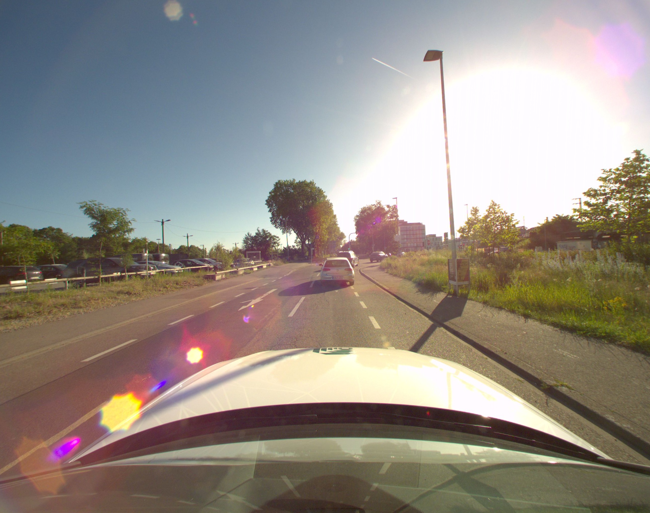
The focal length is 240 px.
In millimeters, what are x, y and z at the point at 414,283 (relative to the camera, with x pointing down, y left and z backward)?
(1351, -4086, -11657)

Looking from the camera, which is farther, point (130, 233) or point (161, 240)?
point (161, 240)

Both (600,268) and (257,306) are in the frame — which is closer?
(257,306)

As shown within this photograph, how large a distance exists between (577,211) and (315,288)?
14213mm

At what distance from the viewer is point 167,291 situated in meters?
12.0

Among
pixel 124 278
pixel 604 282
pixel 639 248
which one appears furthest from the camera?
pixel 124 278

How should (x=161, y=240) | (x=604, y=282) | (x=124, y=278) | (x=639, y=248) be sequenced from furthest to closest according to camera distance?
(x=161, y=240)
(x=124, y=278)
(x=639, y=248)
(x=604, y=282)

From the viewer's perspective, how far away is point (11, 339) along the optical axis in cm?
540

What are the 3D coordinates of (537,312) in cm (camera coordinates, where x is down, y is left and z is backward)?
(125, -452, -530)

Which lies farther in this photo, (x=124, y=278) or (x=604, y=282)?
(x=124, y=278)

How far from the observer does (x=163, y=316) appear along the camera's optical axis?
724cm

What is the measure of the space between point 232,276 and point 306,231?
53001mm

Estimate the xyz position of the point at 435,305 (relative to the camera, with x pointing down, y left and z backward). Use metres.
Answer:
(1.41, -3.03, -6.94)

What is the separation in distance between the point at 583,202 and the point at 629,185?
57.7 inches

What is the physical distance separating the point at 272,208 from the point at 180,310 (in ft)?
225

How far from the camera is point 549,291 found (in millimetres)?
6106

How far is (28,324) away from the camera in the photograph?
6435 millimetres

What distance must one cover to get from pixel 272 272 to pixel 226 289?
1001 cm

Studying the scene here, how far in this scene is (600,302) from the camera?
5.62 metres

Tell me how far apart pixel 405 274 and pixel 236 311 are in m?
11.4

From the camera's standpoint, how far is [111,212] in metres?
11.5

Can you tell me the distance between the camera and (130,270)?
14.8 m

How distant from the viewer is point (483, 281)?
935 centimetres
